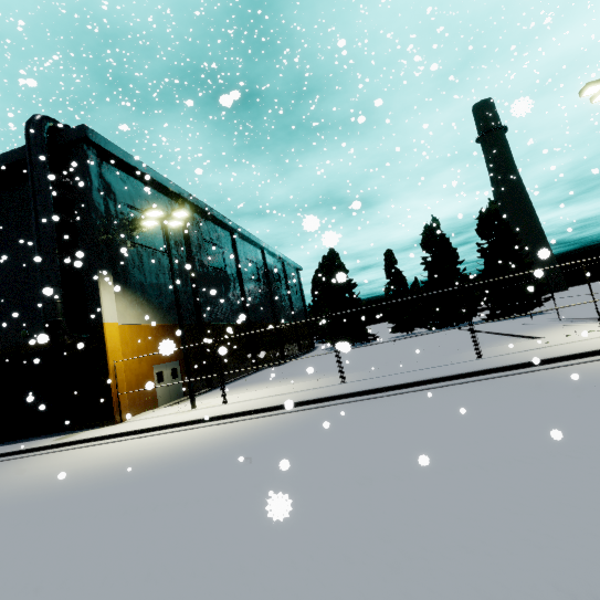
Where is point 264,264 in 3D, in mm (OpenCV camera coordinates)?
(-4794, -4897, 48081)

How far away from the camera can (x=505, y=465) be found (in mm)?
5475

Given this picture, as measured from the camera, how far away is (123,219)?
71.6ft

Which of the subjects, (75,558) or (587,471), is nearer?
(587,471)

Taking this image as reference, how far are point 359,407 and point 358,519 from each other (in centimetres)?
671

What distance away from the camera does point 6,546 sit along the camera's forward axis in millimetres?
6609

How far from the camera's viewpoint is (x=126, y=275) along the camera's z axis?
2111 cm

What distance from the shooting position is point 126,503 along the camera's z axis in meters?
7.42

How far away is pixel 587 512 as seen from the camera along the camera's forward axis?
3.99 metres

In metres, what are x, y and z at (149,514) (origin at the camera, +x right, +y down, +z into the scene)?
(-2.69, 3.83, 6.61)

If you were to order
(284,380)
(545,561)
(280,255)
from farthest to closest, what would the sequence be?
(280,255), (284,380), (545,561)

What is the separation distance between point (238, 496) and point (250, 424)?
5909mm

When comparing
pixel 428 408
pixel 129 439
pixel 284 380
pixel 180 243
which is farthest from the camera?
pixel 180 243

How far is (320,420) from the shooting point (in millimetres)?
10832

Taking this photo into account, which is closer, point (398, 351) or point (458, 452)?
point (458, 452)

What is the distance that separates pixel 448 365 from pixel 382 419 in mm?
6125

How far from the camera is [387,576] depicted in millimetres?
3707

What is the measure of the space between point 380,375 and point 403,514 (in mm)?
10908

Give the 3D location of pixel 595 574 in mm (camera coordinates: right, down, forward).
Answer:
(2564, 2372, 3141)

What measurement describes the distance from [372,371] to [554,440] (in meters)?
11.1

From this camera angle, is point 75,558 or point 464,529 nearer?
point 464,529

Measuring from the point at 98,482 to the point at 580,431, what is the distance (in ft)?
35.2

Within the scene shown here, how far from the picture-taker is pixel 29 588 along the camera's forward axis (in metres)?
5.03
